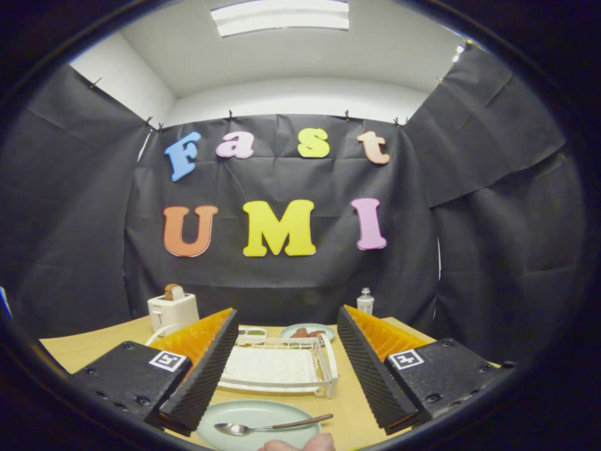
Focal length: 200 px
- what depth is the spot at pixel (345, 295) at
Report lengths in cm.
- Looks like 92.5 cm.
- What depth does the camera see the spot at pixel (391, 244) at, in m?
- 1.005 m, roughly.
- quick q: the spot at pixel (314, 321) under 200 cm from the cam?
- Yes
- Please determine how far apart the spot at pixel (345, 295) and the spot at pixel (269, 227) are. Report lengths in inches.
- Close to 21.3 in.
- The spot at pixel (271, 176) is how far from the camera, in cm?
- That's 104.1 cm.
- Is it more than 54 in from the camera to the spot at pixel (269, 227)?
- No
